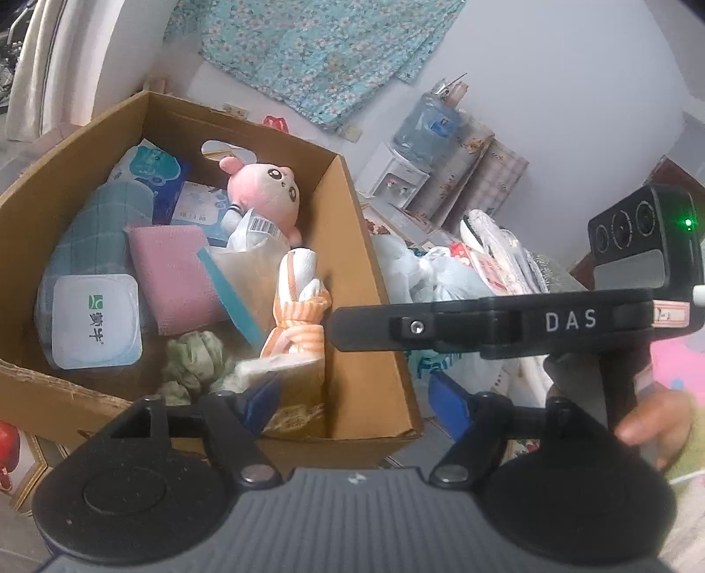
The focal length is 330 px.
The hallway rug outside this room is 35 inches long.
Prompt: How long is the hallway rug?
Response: The hallway rug is 35 inches long.

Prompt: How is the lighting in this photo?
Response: Soft, fairly even indoor light

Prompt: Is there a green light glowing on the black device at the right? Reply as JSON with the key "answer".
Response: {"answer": "yes"}

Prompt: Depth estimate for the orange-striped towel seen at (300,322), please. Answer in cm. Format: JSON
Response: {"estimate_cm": 27}

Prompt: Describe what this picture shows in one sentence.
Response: A black gripper is held in front of an open cardboard box of assorted soft items and packages, with plastic bags and other household things in the room behind.

